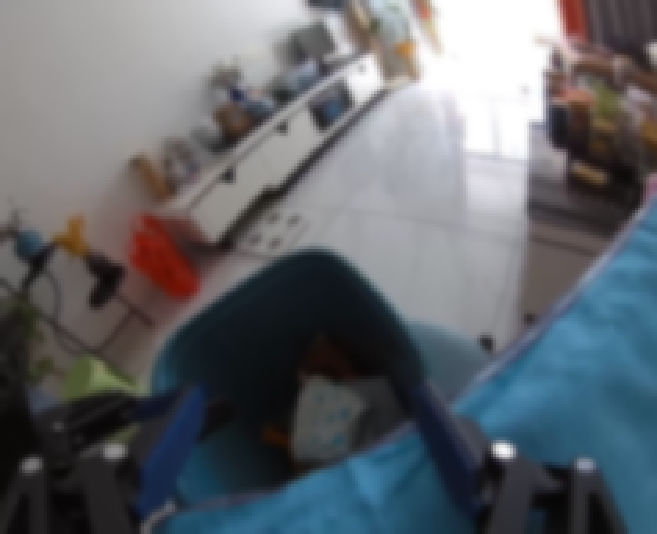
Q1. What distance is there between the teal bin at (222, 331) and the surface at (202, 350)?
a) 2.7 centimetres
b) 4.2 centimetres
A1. a

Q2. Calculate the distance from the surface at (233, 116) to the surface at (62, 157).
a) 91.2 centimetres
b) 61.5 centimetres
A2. a

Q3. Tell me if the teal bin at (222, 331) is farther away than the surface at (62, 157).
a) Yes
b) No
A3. b

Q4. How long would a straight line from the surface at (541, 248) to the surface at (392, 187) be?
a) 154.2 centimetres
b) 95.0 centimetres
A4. b

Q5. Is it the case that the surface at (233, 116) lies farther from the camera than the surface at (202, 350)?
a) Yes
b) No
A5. a

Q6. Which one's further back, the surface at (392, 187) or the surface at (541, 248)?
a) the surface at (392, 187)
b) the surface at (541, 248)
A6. a

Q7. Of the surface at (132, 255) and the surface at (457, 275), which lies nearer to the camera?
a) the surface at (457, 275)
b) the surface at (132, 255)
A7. a

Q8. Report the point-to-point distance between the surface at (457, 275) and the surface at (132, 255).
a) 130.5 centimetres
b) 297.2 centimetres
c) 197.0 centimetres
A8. a

